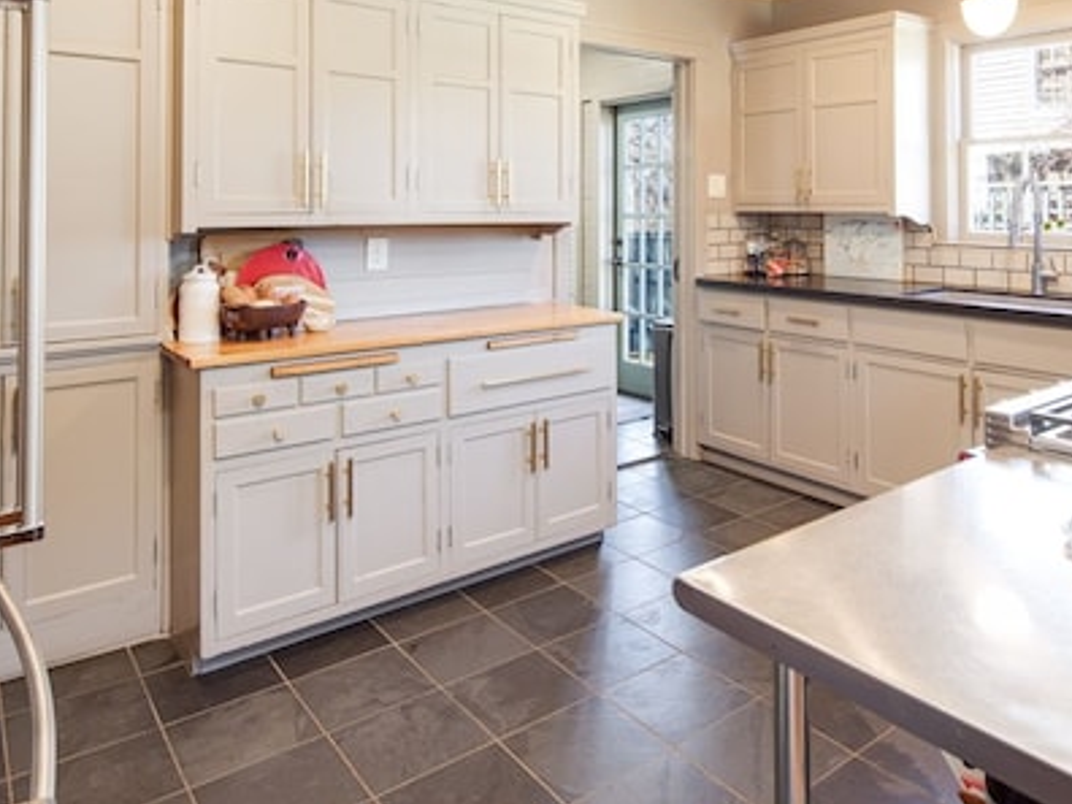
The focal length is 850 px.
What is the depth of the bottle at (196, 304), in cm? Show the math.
Opposite edges: (200, 263), (198, 346)
True span ≈ 26.2 cm
Span in the image = √((200 - 198)² + (346 - 263)²) = 83 px
Distance from the camera = focal length × true span / span in the image = 850 × 26.2 / 83 = 268.3 cm
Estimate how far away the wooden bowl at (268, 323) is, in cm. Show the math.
Opposite edges: (221, 323), (302, 318)
True span ≈ 26.2 cm
Span in the image = √((302 - 221)² + (323 - 318)²) = 81 px
Distance from the camera = focal length × true span / span in the image = 850 × 26.2 / 81 = 274.9 cm
